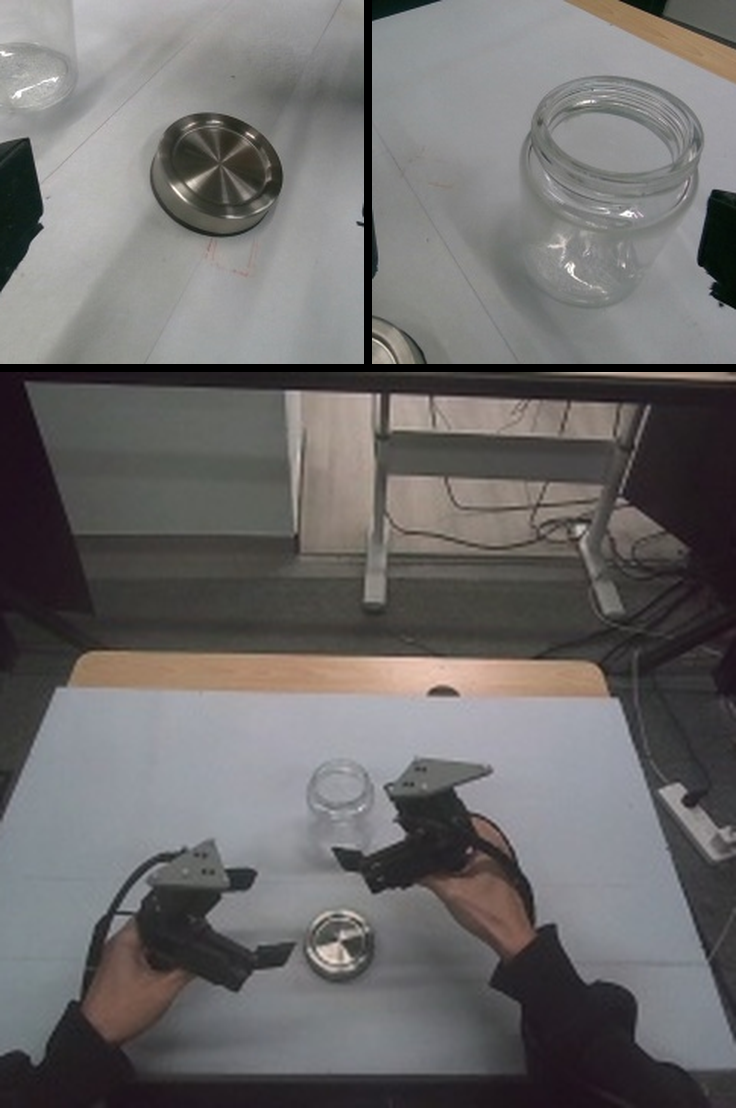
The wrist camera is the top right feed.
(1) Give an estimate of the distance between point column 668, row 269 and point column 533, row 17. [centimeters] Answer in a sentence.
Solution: In the real scene, point column 668, row 269 and point column 533, row 17 are separated by 34.8 centimeters, point to point.
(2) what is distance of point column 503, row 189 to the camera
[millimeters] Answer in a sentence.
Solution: Point column 503, row 189 sits 235 millimeters from the camera.
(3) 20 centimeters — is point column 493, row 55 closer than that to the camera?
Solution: Nope
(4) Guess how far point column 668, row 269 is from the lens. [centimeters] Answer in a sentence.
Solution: The distance from the camera to point column 668, row 269 is 20.4 centimeters.
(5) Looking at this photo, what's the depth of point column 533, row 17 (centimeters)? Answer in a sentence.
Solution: Point column 533, row 17 lies at roughly 41.6 centimeters from the camera.
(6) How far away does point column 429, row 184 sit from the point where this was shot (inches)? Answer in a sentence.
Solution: The camera is separated from point column 429, row 184 by 9.2 inches.
